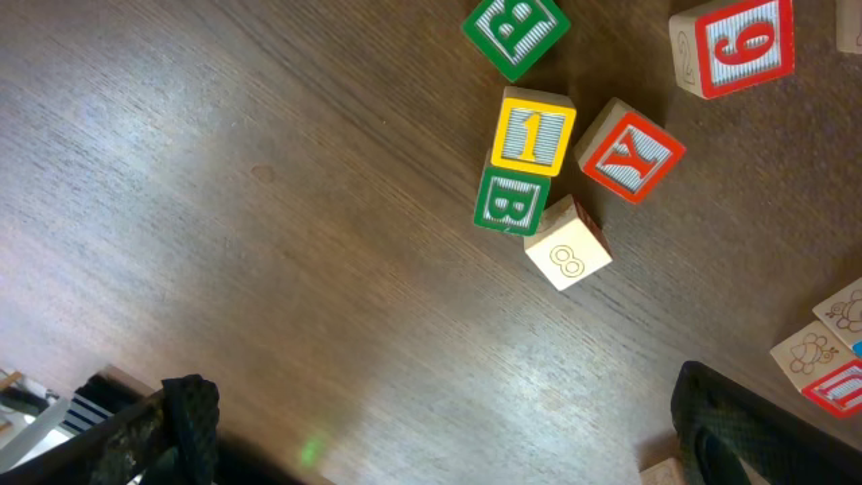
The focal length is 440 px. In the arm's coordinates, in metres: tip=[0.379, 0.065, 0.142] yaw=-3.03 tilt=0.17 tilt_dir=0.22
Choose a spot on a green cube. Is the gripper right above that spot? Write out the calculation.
Green cube: at (513, 190)
Spot straight below the gripper: (474, 197)
Error right in the image ≈ 0.018 m
Error up in the image ≈ 0.005 m
Image right, in the arm's axes = (cos(yaw), sin(yaw)) = (cos(-3.03), sin(-3.03)) = (-0.994, -0.111)
Image up, in the arm's axes = (-sin(yaw), cos(yaw)) = (0.111, -0.994)
Move = error right · image right + error up · image up = 0.018 · (-0.994, -0.111) + 0.005 · (0.111, -0.994) = (-0.017, -0.007) m
New position = tip + move = (0.379, 0.065) + (-0.017, -0.007) = (0.362, 0.058) m
Length of the move = √((-0.017)² + (-0.007)²) = 0.018 m
Lined up (within 0.02 m)? 0.018 < 0.02, so yes
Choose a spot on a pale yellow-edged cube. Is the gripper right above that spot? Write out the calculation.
Pale yellow-edged cube: at (567, 249)
Spot straight below the gripper: (474, 197)
Error right in the image ≈ 0.045 m
Error up in the image ≈ -0.022 m
Image right, in the arm's axes = (cos(yaw), sin(yaw)) = (cos(-3.03), sin(-3.03)) = (-0.994, -0.111)
Image up, in the arm's axes = (-sin(yaw), cos(yaw)) = (0.111, -0.994)
Move = error right · image right + error up · image up = 0.045 · (-0.994, -0.111) + (-0.022) · (0.111, -0.994) = (-0.047, 0.017) m
New position = tip + move = (0.379, 0.065) + (-0.047, 0.017) = (0.332, 0.082) m
Length of the move = √((-0.047)² + 0.017²) = 0.050 m
Lined up (within 0.02 m)? 0.050 ≥ 0.02, so no
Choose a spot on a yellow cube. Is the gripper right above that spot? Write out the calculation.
Yellow cube: at (536, 113)
Spot straight below the gripper: (474, 197)
Error right in the image ≈ 0.024 m
Error up in the image ≈ 0.040 m
Image right, in the arm's axes = (cos(yaw), sin(yaw)) = (cos(-3.03), sin(-3.03)) = (-0.994, -0.111)
Image up, in the arm's axes = (-sin(yaw), cos(yaw)) = (0.111, -0.994)
Move = error right · image right + error up · image up = 0.024 · (-0.994, -0.111) + 0.040 · (0.111, -0.994) = (-0.019, -0.042) m
New position = tip + move = (0.379, 0.065) + (-0.019, -0.042) = (0.360, 0.023) m
Length of the move = √((-0.019)² + (-0.042)²) = 0.046 m
Lined up (within 0.02 m)? 0.046 ≥ 0.02, so no
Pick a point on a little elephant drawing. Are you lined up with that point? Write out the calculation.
Little elephant drawing: at (842, 309)
Spot straight below the gripper: (474, 197)
Error right in the image ≈ 0.188 m
Error up in the image ≈ -0.053 m
Image right, in the arm's axes = (cos(yaw), sin(yaw)) = (cos(-3.03), sin(-3.03)) = (-0.994, -0.111)
Image up, in the arm's axes = (-sin(yaw), cos(yaw)) = (0.111, -0.994)
Move = error right · image right + error up · image up = 0.188 · (-0.994, -0.111) + (-0.053) · (0.111, -0.994) = (-0.193, 0.032) m
New position = tip + move = (0.379, 0.065) + (-0.193, 0.032) = (0.186, 0.097) m
Length of the move = √((-0.193)² + 0.032²) = 0.196 m
Lined up (within 0.02 m)? 0.196 ≥ 0.02, so no
